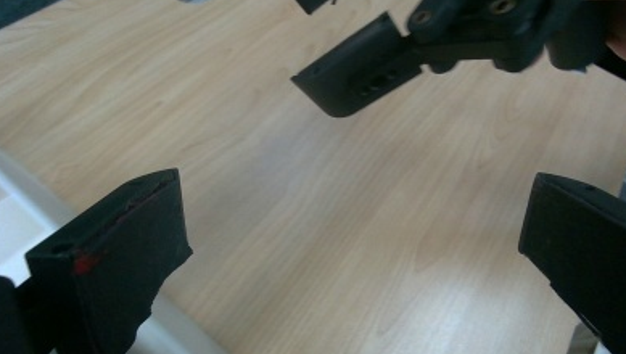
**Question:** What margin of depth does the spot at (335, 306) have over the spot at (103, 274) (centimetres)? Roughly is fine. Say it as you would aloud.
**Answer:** twenty-one centimetres

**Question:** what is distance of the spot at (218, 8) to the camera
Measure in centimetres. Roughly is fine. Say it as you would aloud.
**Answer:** forty-one centimetres

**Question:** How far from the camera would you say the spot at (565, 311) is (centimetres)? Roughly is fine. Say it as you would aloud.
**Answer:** twenty-eight centimetres

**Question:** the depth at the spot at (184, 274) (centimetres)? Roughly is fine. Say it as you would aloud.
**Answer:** twenty-seven centimetres

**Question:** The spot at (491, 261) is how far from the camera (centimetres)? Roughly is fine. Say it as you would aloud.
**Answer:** thirty centimetres

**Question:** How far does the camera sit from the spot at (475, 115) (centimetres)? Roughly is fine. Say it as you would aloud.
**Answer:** thirty-seven centimetres

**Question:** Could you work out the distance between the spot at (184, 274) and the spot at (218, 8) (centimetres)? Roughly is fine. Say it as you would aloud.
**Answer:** thirty-one centimetres

